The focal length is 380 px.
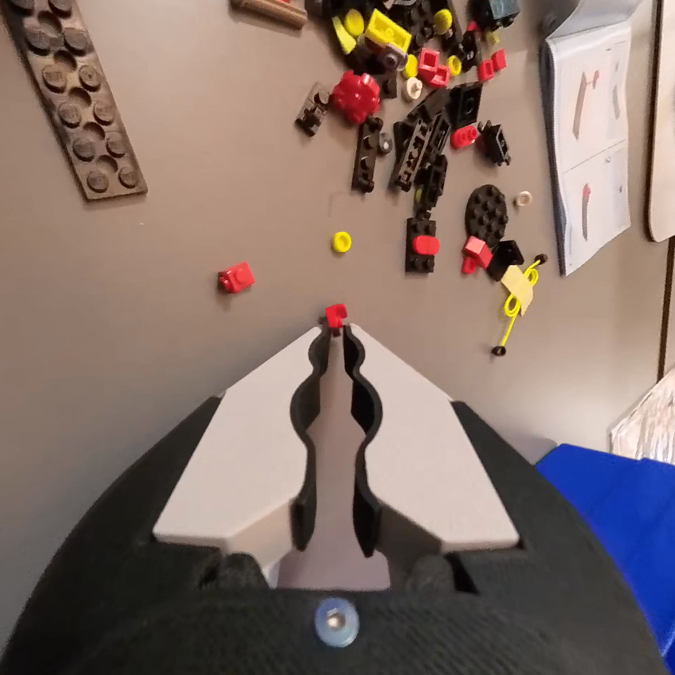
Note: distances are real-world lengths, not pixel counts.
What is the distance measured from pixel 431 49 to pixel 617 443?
14.44 inches

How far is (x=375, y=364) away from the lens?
108 millimetres

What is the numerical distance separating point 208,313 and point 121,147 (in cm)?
5.2

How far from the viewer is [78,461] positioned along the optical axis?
0.365 feet

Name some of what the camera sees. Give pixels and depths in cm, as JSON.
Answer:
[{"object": "blue bin", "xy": [668, 569], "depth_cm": 16.6}, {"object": "open instruction booklet", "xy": [590, 129], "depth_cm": 25.5}, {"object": "grey table", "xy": [34, 349], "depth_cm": 10.4}, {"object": "long black studded plate", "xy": [69, 87], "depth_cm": 10.3}]

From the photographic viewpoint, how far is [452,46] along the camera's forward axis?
6.97 inches

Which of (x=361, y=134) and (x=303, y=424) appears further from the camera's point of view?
(x=361, y=134)

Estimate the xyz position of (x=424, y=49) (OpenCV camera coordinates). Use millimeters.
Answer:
(35, -117, 164)

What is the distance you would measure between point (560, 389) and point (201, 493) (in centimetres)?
28.5

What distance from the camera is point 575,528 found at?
0.209ft

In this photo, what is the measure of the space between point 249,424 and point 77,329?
63 millimetres

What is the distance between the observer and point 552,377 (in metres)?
0.271

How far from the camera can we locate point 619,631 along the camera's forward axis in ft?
0.164

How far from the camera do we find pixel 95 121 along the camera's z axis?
107 mm

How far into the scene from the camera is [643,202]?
0.324 metres

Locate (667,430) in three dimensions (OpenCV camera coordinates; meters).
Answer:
(0.391, 0.113, 0.442)

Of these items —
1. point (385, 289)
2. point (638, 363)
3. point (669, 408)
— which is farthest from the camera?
point (669, 408)

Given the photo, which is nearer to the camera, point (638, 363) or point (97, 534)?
point (97, 534)
